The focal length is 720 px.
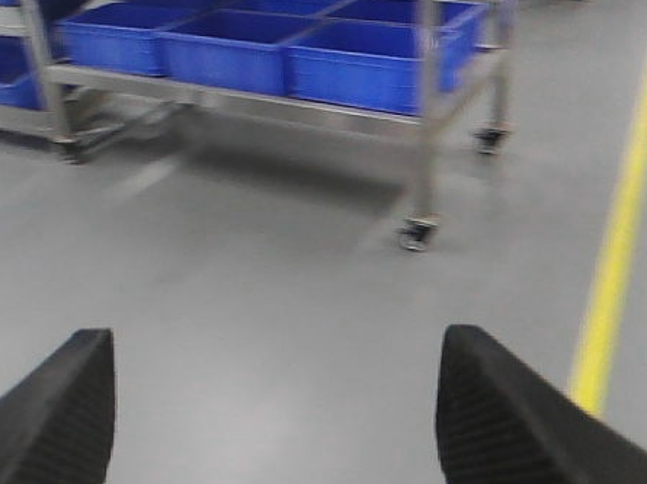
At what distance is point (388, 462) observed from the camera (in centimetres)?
145.3

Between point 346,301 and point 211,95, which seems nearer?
point 346,301

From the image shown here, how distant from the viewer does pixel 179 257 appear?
2114 millimetres

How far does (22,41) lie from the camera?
296.4 centimetres

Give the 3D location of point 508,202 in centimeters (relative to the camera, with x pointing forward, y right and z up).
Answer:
(234.7, 58.9, 12.8)

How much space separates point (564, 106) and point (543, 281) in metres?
1.316

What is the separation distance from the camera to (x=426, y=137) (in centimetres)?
191.6

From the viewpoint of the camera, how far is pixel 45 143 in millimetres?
2877

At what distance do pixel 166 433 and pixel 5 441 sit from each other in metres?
1.517

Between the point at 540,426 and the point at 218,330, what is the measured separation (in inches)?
69.20

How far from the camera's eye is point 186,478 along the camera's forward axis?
55.93 inches

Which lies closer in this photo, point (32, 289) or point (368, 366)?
point (368, 366)

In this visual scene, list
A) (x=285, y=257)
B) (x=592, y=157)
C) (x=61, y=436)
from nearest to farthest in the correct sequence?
(x=61, y=436)
(x=285, y=257)
(x=592, y=157)

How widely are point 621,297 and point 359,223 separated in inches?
29.92

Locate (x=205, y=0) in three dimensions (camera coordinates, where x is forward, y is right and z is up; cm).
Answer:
(253.7, -42.5, 87.4)

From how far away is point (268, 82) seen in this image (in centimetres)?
212.9

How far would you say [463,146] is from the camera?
2.743 meters
